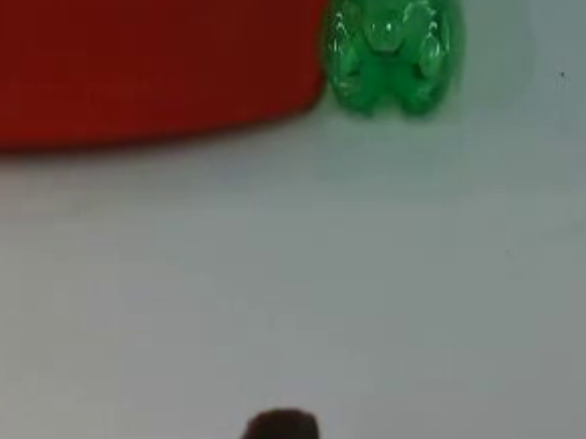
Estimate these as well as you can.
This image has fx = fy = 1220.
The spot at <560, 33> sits 21.0 in from the camera.
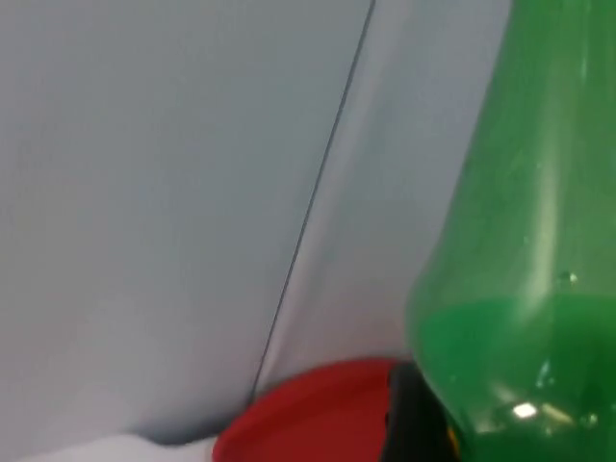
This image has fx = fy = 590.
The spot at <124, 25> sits 10.4 in from the camera.
